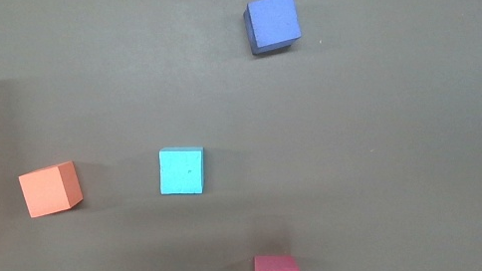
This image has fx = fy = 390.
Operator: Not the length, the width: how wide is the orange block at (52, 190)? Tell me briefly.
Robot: Maybe 8 cm.
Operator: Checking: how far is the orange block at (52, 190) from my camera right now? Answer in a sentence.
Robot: Its depth is about 54 cm.
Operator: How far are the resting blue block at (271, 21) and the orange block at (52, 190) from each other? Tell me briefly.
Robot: Approximately 38 cm.
